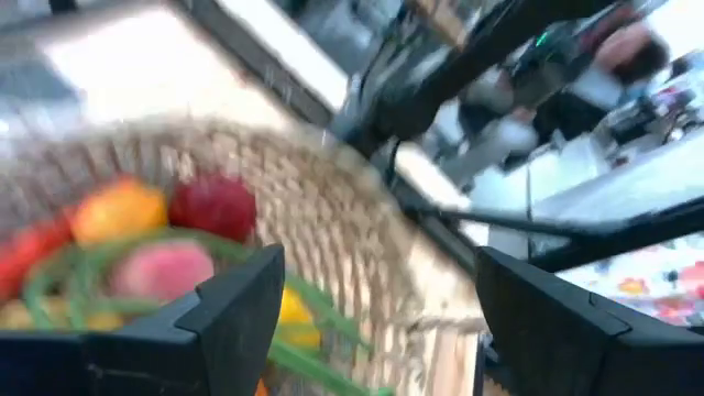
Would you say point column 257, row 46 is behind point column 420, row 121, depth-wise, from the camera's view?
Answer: yep
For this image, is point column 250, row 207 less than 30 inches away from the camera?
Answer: yep
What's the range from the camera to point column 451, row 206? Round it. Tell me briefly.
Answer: The depth at point column 451, row 206 is 24 inches.
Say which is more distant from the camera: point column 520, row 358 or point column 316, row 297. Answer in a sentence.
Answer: When point column 520, row 358 and point column 316, row 297 are compared by camera distance, the farther is point column 316, row 297.
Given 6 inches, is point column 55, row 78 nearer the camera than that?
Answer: nope
